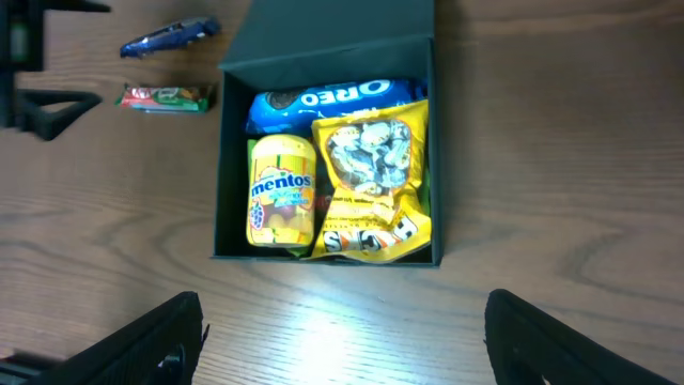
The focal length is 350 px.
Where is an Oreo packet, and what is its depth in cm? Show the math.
Location: (283, 111)
Opposite edges: (248, 119), (414, 99)
Span in the image = sqrt((414 - 248)^2 + (119 - 99)^2) = 167 px
True span ≈ 16.7 cm
Distance = focal length * true span / span in the image = 350 * 16.7 / 167 = 35.0 cm
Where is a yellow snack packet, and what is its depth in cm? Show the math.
Location: (376, 229)
Opposite edges: (371, 110), (371, 262)
Span in the image = 262 - 110 = 152 px
True span ≈ 13.5 cm
Distance = focal length * true span / span in the image = 350 * 13.5 / 152 = 31.1 cm
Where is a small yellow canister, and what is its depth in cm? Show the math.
Location: (283, 154)
Opposite edges: (279, 246), (283, 135)
Span in the image = sqrt((283 - 279)^2 + (246 - 135)^2) = 111 px
True span ≈ 9.4 cm
Distance = focal length * true span / span in the image = 350 * 9.4 / 111 = 29.6 cm
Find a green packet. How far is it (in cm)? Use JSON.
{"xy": [169, 99], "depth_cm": 42.0}
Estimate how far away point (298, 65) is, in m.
0.321
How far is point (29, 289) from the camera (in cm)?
48.9
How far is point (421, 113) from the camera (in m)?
0.295
